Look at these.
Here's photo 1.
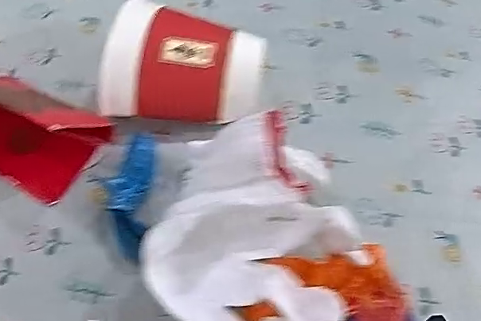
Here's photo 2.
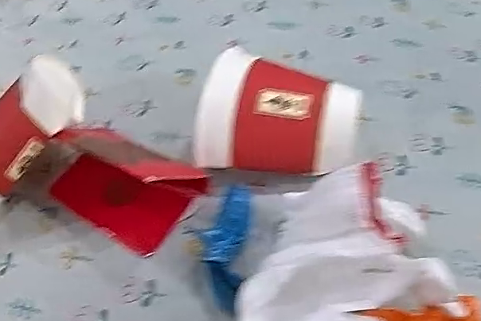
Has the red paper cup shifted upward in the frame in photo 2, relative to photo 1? No.
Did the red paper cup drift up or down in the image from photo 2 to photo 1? Up.
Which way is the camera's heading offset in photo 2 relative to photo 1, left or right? Left.
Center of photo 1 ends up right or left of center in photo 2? Right.
